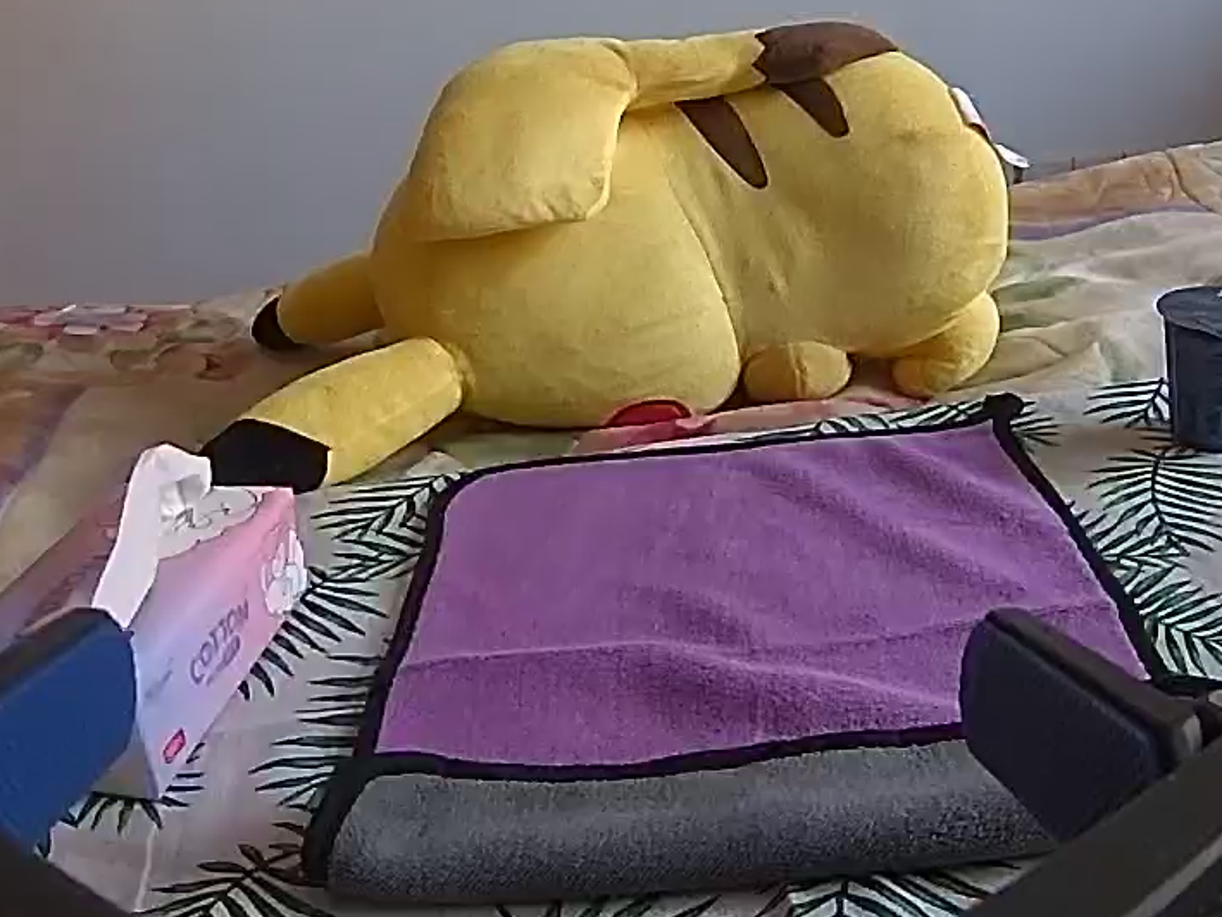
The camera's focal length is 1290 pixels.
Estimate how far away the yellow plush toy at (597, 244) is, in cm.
76.6
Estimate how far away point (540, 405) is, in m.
0.737
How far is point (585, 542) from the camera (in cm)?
57.6
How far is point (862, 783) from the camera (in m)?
0.378
